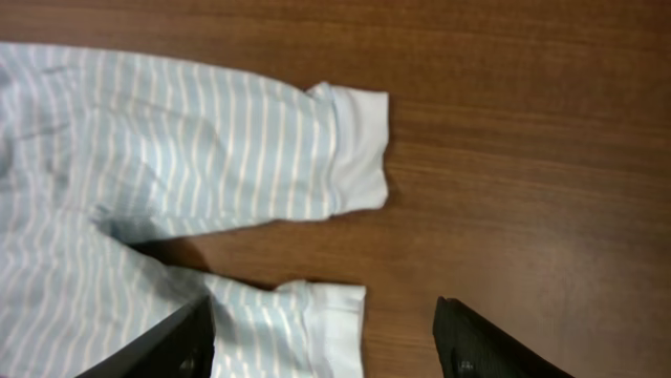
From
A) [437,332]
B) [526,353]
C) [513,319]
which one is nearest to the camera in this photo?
[526,353]

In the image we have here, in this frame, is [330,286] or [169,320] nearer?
[169,320]

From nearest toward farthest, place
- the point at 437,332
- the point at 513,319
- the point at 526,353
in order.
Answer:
the point at 526,353
the point at 437,332
the point at 513,319

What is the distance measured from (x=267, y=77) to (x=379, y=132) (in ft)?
0.245

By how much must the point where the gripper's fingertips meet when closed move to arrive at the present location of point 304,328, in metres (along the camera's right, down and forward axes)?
(-0.016, 0.048, 0.105)

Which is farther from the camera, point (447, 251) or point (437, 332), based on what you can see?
point (447, 251)

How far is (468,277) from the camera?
0.199 m

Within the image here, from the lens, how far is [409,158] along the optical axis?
0.659 feet

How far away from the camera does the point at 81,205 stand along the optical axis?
20.6cm

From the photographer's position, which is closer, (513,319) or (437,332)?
(437,332)

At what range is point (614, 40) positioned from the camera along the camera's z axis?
0.199 meters

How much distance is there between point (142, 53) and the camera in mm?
207

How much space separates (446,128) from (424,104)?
19mm

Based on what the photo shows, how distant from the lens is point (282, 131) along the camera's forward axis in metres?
0.203

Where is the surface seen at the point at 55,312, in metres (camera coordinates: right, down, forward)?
(-0.169, 0.076, 0.205)

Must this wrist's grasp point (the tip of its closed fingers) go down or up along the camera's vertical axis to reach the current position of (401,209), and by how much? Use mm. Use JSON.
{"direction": "up", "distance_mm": 22}

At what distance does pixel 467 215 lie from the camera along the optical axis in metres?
0.199

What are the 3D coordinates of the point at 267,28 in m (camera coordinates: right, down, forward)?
(-0.039, -0.096, 0.205)

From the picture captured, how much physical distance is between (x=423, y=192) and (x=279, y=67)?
114 mm

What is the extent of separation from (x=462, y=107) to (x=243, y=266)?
0.161 metres

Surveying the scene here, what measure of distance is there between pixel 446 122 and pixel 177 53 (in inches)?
6.60

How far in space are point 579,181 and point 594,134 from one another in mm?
29

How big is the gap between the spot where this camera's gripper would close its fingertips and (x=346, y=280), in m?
0.109

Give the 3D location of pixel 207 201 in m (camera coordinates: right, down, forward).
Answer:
(-0.075, 0.008, 0.204)

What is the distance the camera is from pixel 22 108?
209 mm

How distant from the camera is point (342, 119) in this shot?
202mm

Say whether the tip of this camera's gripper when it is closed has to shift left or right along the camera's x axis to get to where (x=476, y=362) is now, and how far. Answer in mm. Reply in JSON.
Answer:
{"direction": "right", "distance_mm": 30}
